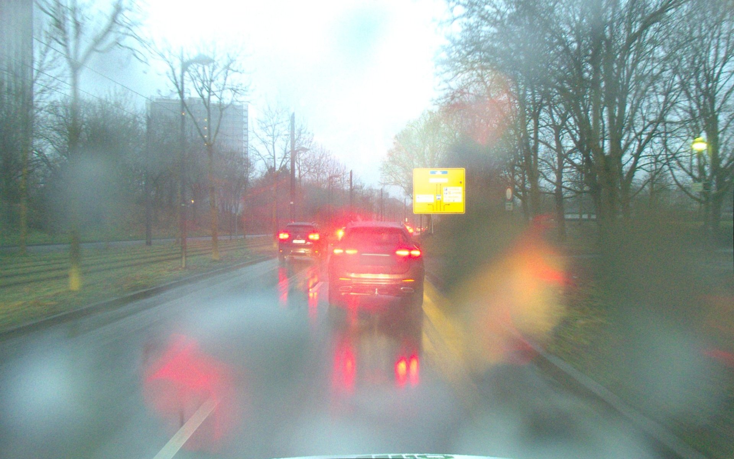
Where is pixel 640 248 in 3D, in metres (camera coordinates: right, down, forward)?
(14.22, 1.12, 32.76)

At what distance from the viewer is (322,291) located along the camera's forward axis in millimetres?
10946

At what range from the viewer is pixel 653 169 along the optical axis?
44673mm

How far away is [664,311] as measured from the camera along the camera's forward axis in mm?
9905

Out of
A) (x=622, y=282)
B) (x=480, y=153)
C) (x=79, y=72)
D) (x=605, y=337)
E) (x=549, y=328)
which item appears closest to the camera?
(x=605, y=337)

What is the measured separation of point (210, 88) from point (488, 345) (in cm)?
2640

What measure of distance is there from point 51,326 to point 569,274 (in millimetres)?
13433

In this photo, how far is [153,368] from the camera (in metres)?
6.75

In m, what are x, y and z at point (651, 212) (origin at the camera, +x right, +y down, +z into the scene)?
(22.29, -1.05, 49.44)

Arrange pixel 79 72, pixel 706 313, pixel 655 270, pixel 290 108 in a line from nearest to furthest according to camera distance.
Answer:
pixel 706 313
pixel 79 72
pixel 655 270
pixel 290 108

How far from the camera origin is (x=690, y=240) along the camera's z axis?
3654 centimetres

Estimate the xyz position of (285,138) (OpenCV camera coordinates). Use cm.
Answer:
(-493, -473, 3492)

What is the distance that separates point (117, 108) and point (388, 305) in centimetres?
3032

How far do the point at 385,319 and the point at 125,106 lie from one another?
2997 centimetres

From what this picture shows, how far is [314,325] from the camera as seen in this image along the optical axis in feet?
35.7

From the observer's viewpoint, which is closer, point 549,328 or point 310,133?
point 549,328

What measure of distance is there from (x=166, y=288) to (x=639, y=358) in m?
10.7

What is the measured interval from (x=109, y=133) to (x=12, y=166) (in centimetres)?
1417

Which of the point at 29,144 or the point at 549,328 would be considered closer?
the point at 549,328

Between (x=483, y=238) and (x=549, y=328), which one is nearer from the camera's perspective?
(x=549, y=328)

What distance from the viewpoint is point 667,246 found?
34287 millimetres

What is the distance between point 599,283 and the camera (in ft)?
48.1

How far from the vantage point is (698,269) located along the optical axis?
59.0ft
